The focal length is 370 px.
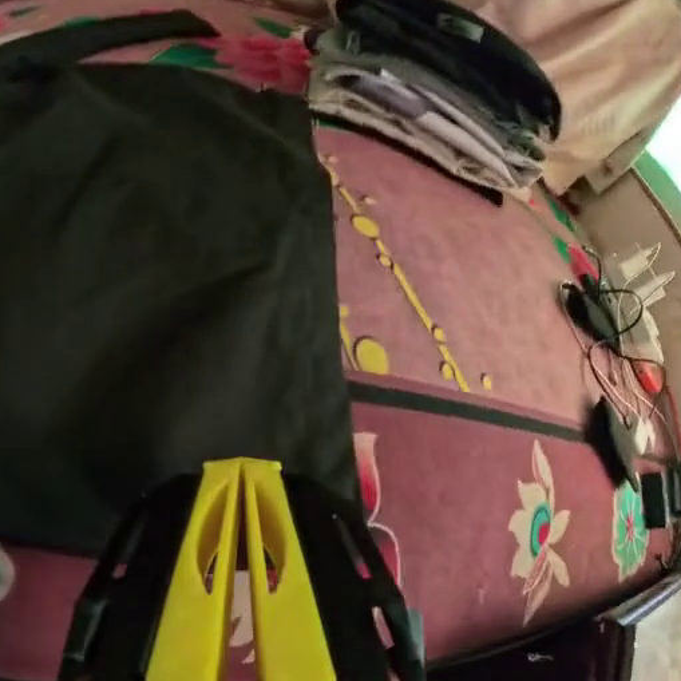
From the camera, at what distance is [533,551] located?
15.94 inches

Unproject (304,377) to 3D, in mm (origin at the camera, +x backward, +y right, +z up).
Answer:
(-337, -32, -33)

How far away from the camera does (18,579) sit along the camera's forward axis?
0.16 meters

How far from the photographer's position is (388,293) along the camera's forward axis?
462 mm

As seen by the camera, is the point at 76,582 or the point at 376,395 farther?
the point at 376,395

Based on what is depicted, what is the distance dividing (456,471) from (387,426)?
99 mm

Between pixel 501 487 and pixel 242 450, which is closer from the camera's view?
pixel 242 450

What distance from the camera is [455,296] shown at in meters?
0.53

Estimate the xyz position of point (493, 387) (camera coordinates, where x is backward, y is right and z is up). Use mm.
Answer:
(-479, 198, -49)

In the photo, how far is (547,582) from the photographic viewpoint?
0.40 metres

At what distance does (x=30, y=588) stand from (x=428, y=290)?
529 mm

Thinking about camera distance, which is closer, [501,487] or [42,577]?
[42,577]

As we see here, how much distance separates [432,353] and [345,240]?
0.17m

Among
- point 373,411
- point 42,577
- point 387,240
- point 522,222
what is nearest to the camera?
point 42,577

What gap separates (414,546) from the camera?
324 millimetres

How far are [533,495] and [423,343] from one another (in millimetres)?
240

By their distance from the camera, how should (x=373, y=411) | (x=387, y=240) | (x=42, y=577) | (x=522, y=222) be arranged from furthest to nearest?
(x=522, y=222)
(x=387, y=240)
(x=373, y=411)
(x=42, y=577)

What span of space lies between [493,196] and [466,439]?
2.089ft

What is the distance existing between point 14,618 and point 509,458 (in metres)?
0.53

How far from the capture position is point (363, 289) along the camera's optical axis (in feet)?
1.46

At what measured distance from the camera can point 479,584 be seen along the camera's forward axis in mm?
345

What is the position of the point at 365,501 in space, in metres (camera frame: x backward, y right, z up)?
(-0.321, 0.027, -0.141)

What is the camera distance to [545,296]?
2.314 feet
